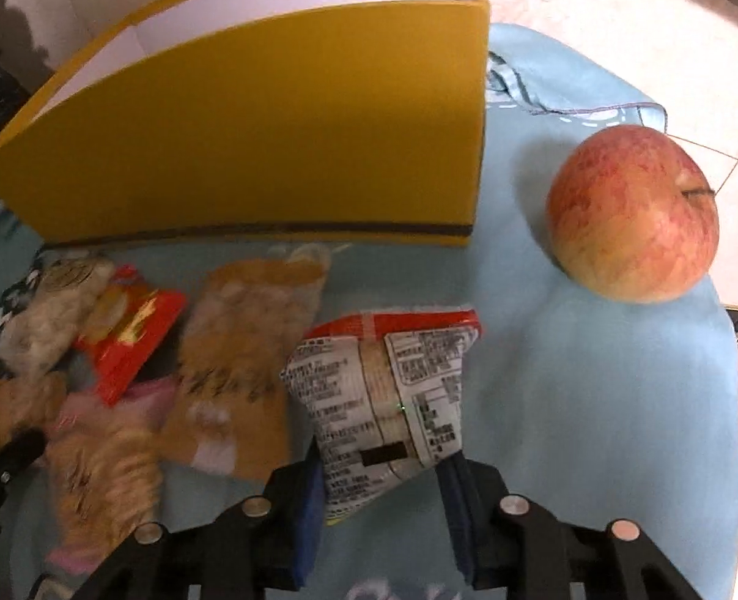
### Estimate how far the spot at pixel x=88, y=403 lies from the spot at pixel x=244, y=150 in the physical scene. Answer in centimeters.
Roughly 13.9 centimeters in a straight line.

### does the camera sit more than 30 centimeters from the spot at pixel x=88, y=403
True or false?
False.

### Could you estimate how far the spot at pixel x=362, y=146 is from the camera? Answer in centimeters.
About 13.0 centimeters from the camera.

